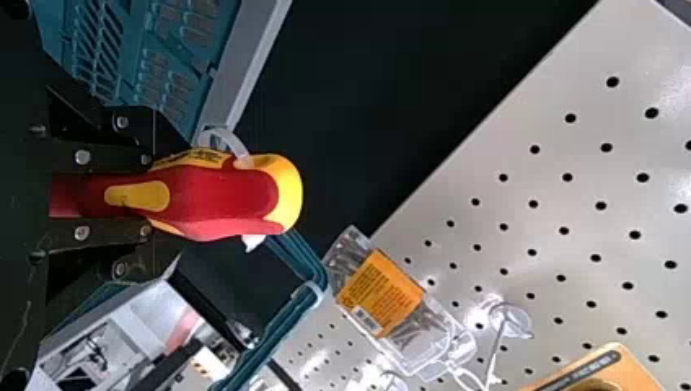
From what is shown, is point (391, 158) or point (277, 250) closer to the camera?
point (277, 250)

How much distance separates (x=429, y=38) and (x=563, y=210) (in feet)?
0.547

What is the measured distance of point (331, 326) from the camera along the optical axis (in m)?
0.417

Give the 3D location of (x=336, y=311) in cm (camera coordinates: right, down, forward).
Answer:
(-1.1, 13.5, 40.3)

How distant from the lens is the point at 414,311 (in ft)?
0.741

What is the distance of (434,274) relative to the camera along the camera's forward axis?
32.2 cm

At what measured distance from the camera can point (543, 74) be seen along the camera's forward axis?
0.747 ft

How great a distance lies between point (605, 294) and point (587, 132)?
0.409ft

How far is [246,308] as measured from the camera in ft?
1.767

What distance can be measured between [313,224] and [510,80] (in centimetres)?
25.1

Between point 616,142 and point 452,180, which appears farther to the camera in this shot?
point 452,180

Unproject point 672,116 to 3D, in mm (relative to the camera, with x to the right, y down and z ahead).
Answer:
(193, -46, 207)

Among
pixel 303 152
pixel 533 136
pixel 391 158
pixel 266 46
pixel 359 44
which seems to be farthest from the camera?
pixel 303 152

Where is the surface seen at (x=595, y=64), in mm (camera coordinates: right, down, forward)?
(153, -80, 214)

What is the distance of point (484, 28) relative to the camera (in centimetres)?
26.1

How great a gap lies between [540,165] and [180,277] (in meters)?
0.561

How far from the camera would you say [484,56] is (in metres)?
0.268

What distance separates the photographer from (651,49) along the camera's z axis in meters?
0.201

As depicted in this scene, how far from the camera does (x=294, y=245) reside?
227mm

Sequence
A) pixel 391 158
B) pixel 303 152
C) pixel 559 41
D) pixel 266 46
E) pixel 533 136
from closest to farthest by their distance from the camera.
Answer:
1. pixel 266 46
2. pixel 559 41
3. pixel 533 136
4. pixel 391 158
5. pixel 303 152

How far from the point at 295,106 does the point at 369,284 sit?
0.694 ft

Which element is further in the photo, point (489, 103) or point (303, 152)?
point (303, 152)

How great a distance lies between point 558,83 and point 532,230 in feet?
0.354
